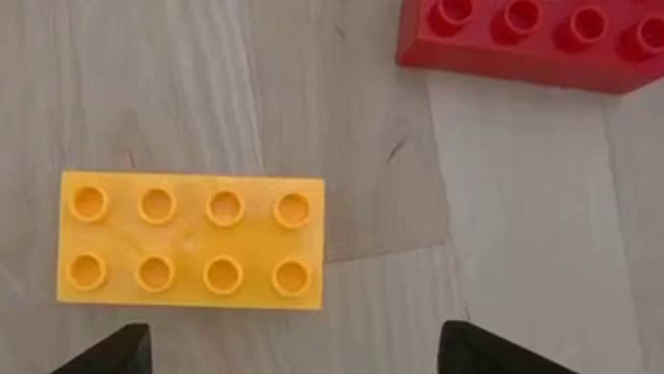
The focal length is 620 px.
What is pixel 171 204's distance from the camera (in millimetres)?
139

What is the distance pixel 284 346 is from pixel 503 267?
0.06m

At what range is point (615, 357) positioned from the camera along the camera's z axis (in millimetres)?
178

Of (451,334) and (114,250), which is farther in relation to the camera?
(114,250)

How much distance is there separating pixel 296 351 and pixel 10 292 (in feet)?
0.26

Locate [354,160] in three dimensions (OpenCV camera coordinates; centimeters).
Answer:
(0.5, -0.7, 17.2)

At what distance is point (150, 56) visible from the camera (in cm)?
16.5

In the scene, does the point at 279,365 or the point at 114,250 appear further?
the point at 279,365

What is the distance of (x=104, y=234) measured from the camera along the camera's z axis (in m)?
0.14

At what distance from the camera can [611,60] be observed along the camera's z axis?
0.17 m

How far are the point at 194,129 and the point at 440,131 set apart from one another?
66 millimetres

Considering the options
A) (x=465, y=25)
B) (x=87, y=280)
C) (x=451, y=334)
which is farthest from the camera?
(x=465, y=25)

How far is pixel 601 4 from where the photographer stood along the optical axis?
0.17 m

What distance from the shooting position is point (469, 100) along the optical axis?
7.06 inches

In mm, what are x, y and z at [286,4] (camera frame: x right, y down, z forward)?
(-13, -49, 174)

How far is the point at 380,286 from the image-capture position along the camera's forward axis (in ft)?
0.55

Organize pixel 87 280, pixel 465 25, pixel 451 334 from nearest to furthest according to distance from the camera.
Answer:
1. pixel 451 334
2. pixel 87 280
3. pixel 465 25

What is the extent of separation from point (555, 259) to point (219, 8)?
11.4cm

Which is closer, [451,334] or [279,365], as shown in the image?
[451,334]

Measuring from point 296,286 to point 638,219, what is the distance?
3.92 inches

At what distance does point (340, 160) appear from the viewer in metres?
0.17

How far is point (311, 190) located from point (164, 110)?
0.159ft

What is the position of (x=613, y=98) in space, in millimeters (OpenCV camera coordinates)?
(76, -23, 186)
